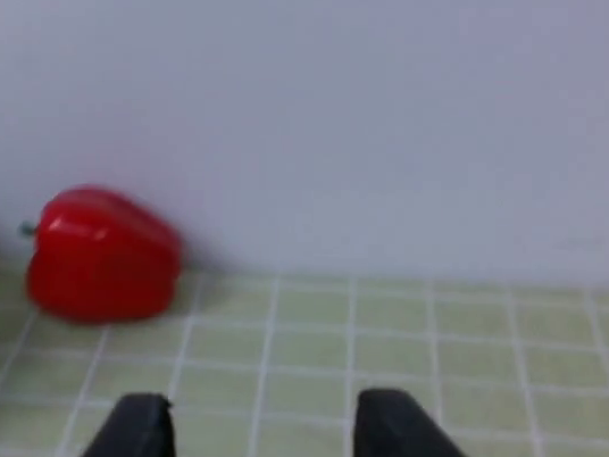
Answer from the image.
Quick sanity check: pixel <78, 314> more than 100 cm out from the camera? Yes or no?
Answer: No.
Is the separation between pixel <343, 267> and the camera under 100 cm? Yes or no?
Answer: Yes.
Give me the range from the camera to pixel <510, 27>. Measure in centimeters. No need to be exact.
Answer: 57 cm.
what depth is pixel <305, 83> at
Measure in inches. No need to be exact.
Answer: 23 in.
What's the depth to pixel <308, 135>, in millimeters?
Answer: 611 mm.
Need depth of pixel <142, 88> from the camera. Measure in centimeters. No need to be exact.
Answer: 60 cm.
